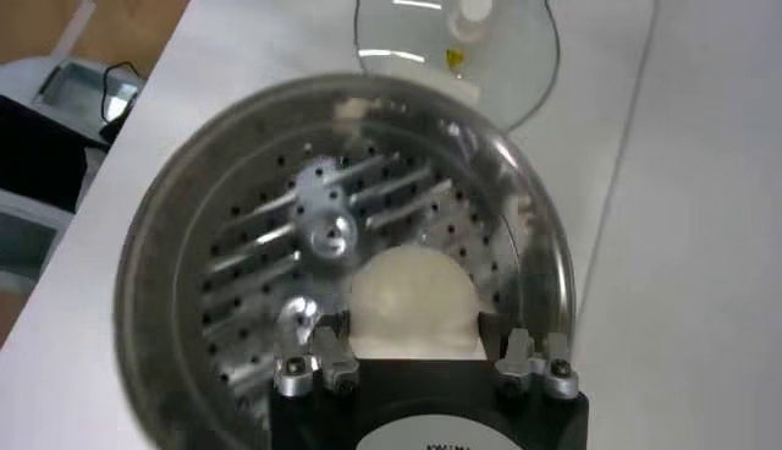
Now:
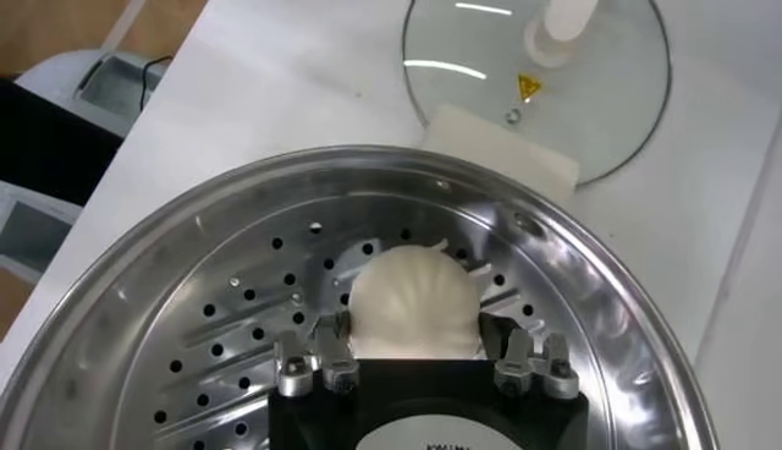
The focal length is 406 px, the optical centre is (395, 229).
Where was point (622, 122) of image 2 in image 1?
[526, 85]
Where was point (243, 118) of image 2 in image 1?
[228, 93]
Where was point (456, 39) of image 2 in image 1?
[395, 26]
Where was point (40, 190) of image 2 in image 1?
[12, 188]
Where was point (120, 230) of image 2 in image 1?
[131, 189]
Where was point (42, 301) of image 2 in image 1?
[67, 252]
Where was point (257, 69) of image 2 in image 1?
[236, 54]
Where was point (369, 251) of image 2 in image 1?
[345, 163]
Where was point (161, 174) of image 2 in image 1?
[162, 142]
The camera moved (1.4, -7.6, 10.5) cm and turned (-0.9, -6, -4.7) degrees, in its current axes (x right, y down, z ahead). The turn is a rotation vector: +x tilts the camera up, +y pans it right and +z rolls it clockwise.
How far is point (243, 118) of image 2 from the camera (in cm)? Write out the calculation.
Match in image 1: (228, 93)
Lens distortion: small
Corrected for the turn = (228, 93) rotated by (0.9, 6, 4.7) degrees = (286, 80)
Disparity in x = 286 − 243 = 43 px
Pixels from centre = 286 − 395 = -109 px
Depth = (focal length × move right − pixels from centre × move ahead) ÷ disparity = (406 × 1.4 − (-109) × 10.5) ÷ 43 = (568.4 − (-1144.5)) ÷ 43 = 1712.9 ÷ 43 = 39.8 cm
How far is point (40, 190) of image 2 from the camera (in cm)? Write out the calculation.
Match in image 1: (12, 188)
Lens distortion: small
Corrected for the turn = (12, 188) rotated by (0.9, 6, 4.7) degrees = (89, 158)
Disparity in x = 89 − 40 = 49 px
Pixels from centre = 89 − 395 = -306 px
Depth = (focal length × move right − pixels from centre × move ahead) ÷ disparity = (406 × 1.4 − (-306) × 10.5) ÷ 49 = (568.4 − (-3213)) ÷ 49 = 3781.4 ÷ 49 = 77.2 cm
